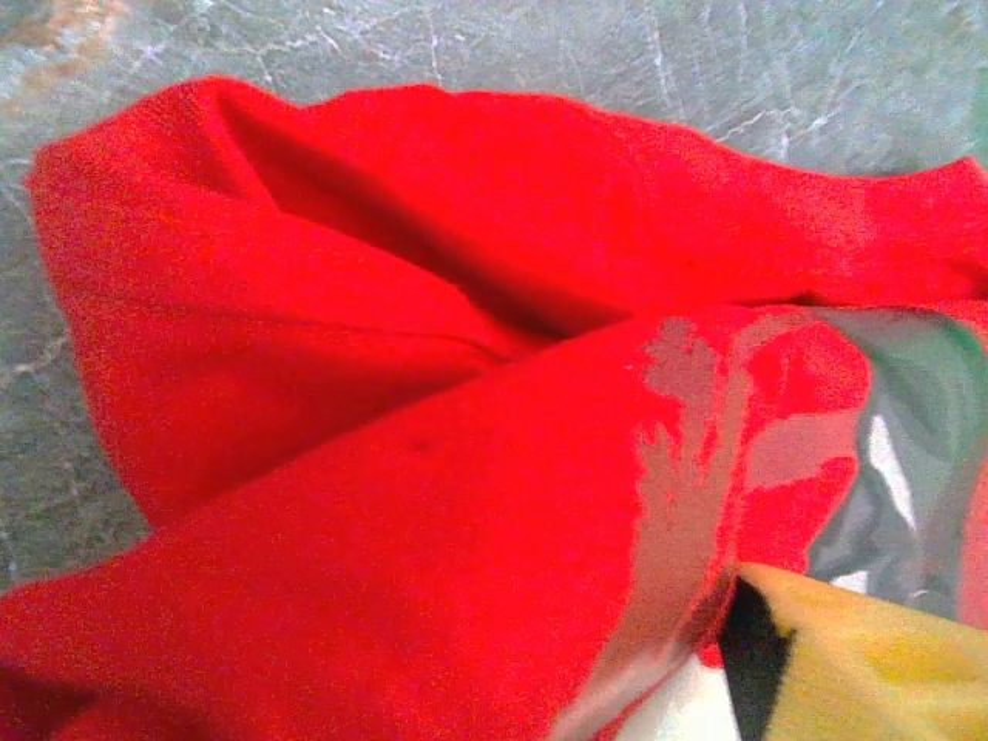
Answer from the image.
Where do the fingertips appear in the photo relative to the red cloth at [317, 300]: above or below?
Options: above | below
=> below
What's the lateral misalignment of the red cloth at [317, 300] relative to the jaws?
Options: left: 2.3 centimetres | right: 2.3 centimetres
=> left: 2.3 centimetres
